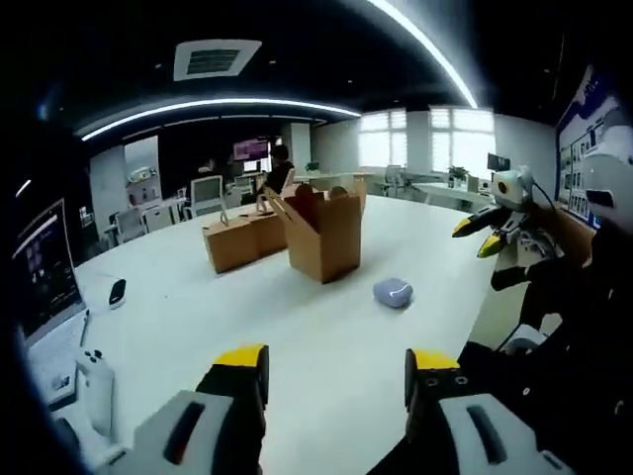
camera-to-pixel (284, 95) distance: 328 cm.
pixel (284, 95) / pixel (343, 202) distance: 444 cm.
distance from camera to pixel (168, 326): 23 cm.
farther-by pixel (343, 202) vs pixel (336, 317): 5 cm.
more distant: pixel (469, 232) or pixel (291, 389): Pixel (469, 232).
